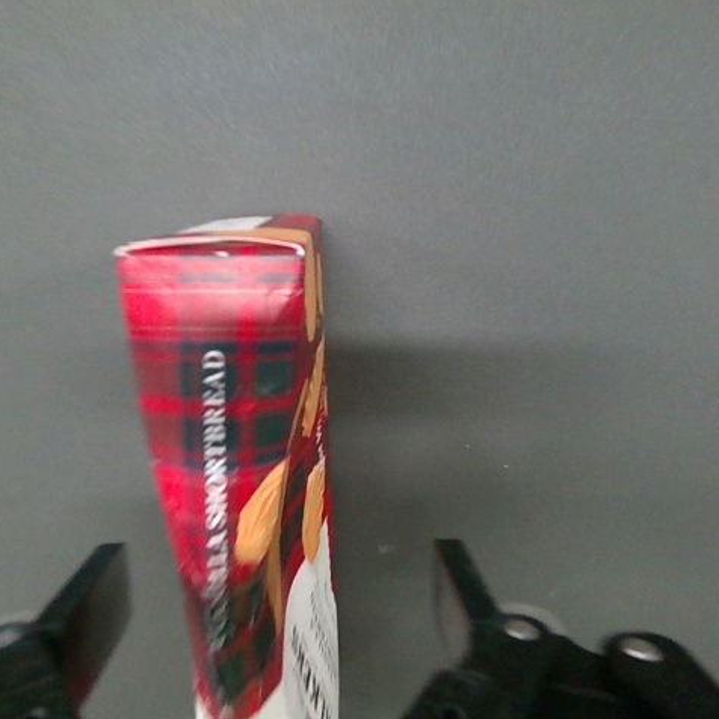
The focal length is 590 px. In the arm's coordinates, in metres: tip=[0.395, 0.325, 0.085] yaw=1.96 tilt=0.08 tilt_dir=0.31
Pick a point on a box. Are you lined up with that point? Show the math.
Box: pixel (219, 295)
Where the gripper would land: (276, 551)
Error right in the image ≈ -0.010 m
Error up in the image ≈ 0.074 m
Image right, in the arm's axes = (cos(yaw), sin(yaw)) = (cos(1.96), sin(1.96)) = (-0.379, 0.925)
Image up, in the arm's axes = (-sin(yaw), cos(yaw)) = (-0.925, -0.379)
Move = error right × image right + error up × image up = -0.010 × (-0.379, 0.925) + 0.074 × (-0.925, -0.379) = (-0.065, -0.037) m
Target = tip + move = (0.395, 0.325) + (-0.065, -0.037) = (0.330, 0.288) m
Length of the move = √((-0.065)² + (-0.037)²) = 0.075 m
Lined up (within 0.02 m)? 0.075 ≥ 0.02, so no
